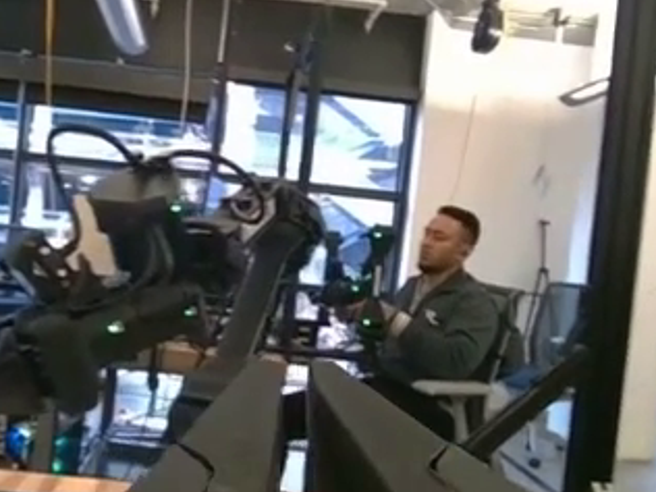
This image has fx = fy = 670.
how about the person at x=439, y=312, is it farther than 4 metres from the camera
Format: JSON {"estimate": false}
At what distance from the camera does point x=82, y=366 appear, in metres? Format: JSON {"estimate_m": 0.39}
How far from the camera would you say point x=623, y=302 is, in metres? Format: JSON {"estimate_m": 0.68}
